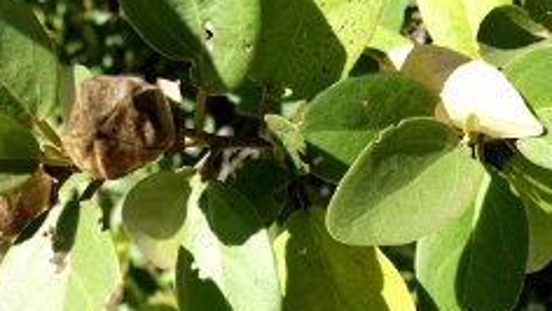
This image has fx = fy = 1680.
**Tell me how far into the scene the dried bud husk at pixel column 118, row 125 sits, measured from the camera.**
38.9 cm, roughly.

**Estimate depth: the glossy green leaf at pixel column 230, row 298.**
Close to 41.4 cm.

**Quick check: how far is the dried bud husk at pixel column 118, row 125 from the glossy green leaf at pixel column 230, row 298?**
About 5.6 cm, straight-line.

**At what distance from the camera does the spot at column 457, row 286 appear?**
I'd say 43.5 cm.

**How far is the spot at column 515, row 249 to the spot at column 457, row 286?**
About 1.8 cm apart.

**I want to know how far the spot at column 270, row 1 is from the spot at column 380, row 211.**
About 6.8 cm, straight-line.

